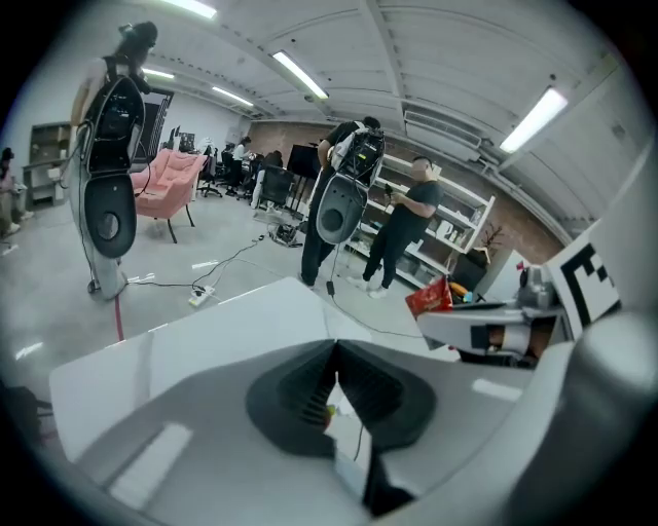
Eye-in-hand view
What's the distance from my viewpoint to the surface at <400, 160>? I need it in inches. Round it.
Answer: 85 in
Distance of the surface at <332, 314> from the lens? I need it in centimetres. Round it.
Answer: 66 cm
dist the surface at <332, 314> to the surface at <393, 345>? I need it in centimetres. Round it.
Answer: 90 cm
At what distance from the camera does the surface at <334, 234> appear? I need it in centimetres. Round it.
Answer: 110 cm
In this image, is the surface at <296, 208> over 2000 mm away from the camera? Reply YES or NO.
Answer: YES
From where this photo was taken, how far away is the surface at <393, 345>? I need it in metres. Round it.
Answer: 1.21 m
